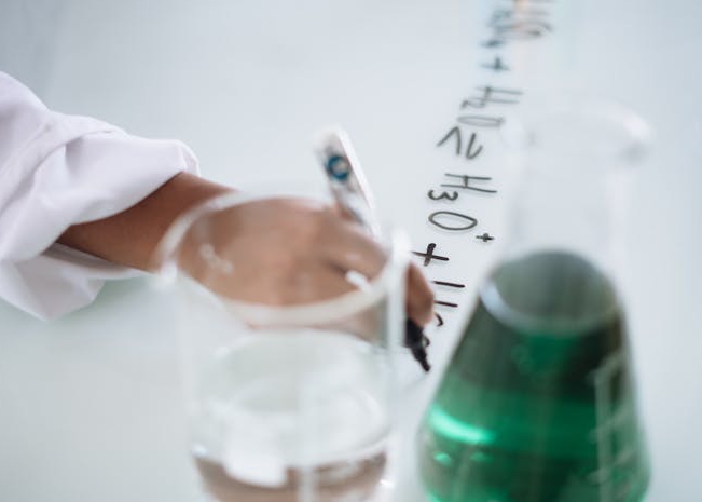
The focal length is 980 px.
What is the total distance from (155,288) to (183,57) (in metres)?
0.34

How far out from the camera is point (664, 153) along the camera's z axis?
2.30ft

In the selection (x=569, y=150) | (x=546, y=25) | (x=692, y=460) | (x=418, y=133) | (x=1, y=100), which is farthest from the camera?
(x=546, y=25)

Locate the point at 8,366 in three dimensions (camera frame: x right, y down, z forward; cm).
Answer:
(-19, 6, 54)

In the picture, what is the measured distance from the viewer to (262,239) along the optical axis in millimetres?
418

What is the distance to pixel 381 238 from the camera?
15.3 inches

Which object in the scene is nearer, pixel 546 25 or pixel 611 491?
pixel 611 491

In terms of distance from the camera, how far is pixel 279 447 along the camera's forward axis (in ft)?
1.18

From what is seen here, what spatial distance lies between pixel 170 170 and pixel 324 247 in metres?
0.20

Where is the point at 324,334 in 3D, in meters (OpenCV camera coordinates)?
(-0.01, 0.03, 0.36)

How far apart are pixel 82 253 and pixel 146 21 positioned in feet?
1.34

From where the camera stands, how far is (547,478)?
380 millimetres

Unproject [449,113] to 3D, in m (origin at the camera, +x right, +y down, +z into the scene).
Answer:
(0.08, -0.11, 0.76)

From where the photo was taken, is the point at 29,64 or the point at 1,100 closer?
the point at 1,100

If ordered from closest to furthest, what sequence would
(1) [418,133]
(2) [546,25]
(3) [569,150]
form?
(3) [569,150], (1) [418,133], (2) [546,25]

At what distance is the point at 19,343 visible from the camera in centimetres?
55

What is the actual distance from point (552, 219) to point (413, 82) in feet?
1.49

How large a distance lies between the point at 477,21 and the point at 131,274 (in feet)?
1.49

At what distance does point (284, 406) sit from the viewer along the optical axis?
37 cm

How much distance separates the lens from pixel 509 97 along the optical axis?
2.53ft

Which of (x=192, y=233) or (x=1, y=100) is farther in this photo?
(x=1, y=100)

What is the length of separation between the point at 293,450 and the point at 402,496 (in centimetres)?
11

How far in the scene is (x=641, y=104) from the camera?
2.49ft
